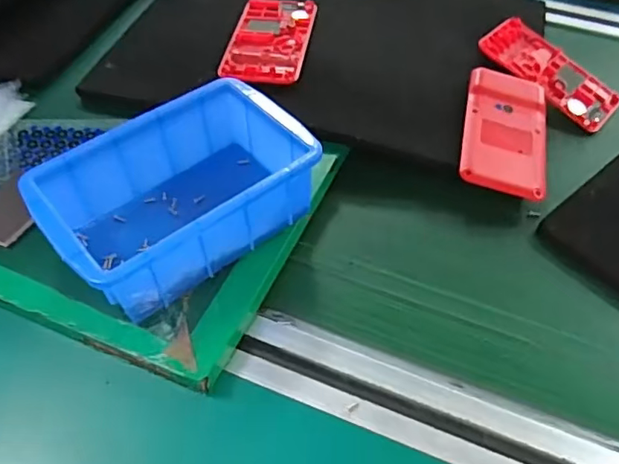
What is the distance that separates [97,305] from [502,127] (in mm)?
305

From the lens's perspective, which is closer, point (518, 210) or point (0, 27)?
point (518, 210)

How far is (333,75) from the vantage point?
456 millimetres

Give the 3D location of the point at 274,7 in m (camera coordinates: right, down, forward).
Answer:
(-0.030, -0.198, 0.493)

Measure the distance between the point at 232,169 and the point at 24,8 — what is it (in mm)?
283

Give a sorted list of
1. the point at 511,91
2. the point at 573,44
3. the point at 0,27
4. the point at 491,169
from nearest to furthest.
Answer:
the point at 491,169, the point at 511,91, the point at 0,27, the point at 573,44

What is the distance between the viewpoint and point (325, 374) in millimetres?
306

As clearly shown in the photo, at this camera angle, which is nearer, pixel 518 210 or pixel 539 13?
pixel 518 210

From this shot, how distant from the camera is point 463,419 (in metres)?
0.289

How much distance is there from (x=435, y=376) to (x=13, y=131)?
1.119 ft

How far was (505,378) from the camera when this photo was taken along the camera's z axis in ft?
1.007

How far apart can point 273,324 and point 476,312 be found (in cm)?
12.8

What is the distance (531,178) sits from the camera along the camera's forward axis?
0.382 metres

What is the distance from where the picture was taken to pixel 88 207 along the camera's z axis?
34.1 cm

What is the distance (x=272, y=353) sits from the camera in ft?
1.038

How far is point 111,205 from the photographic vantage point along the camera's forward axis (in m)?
0.352

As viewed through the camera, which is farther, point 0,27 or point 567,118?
point 0,27

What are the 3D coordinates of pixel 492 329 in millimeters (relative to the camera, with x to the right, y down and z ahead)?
(112, 60, 330)

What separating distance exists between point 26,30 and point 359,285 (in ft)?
1.235

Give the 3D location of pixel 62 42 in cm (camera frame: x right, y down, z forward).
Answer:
(-22.0, -16.9, 50.6)

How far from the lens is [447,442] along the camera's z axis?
28.3 cm

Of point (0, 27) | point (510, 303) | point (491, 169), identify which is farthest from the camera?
point (0, 27)

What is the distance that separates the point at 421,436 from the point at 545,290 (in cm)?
13.0
